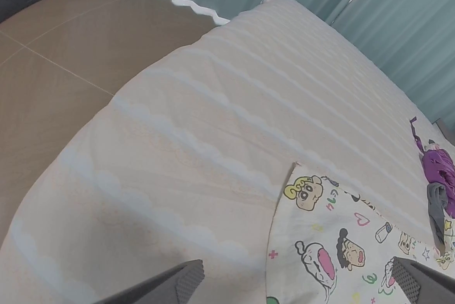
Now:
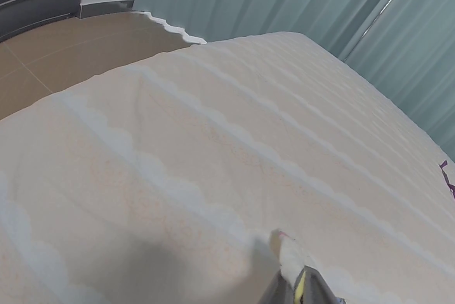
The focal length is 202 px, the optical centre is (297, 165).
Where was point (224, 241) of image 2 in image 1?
[279, 142]
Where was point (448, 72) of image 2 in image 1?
[430, 38]
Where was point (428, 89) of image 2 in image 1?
[410, 52]
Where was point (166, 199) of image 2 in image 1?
[251, 125]
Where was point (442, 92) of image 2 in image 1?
[423, 55]
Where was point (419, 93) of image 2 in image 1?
[402, 55]
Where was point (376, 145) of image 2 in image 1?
[353, 101]
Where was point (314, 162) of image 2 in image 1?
[312, 110]
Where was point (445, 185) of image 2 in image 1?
[411, 136]
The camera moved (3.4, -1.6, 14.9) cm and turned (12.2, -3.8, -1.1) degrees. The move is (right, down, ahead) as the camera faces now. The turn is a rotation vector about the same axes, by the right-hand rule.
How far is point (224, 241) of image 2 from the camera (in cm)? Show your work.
In image 1: (279, 142)
Lens distortion: too large to triangulate
Estimated depth: about 10.4 cm
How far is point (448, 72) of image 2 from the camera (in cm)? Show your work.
In image 1: (430, 38)
Lens distortion: too large to triangulate
Estimated depth: about 107.9 cm
